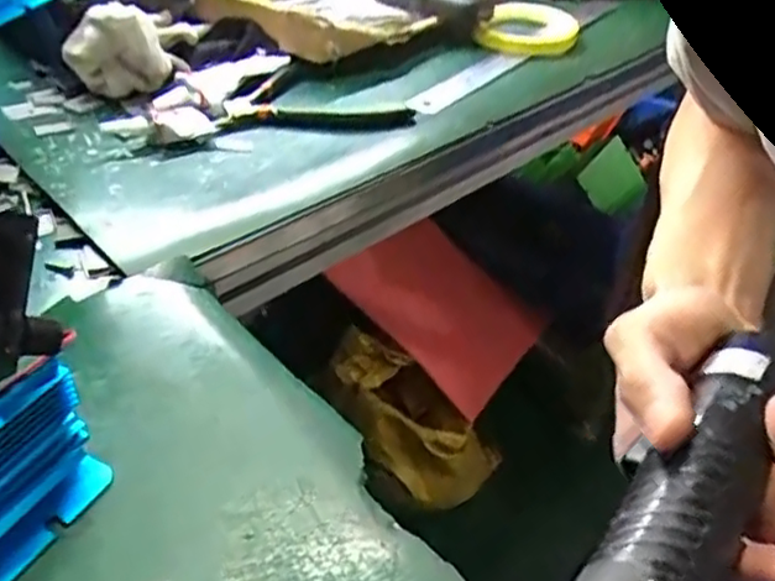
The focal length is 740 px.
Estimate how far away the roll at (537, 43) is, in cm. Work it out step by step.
Opposite edges: (477, 25), (579, 35)
Physical size ≈ 8.9 cm
Apparent size = √((579 − 477)² + (35 − 25)²) = 102 px
Distance = focal length × physical size / apparent size = 740 × 8.9 / 102 = 64.6 cm
